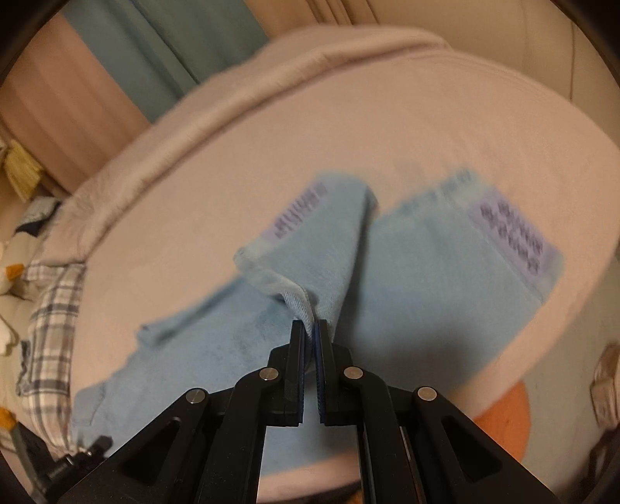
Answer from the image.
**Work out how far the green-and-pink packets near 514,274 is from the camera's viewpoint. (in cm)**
not in the image

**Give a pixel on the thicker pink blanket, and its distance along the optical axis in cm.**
193,127, 49.7 cm

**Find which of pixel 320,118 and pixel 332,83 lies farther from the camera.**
pixel 332,83

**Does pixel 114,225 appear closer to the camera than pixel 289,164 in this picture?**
no

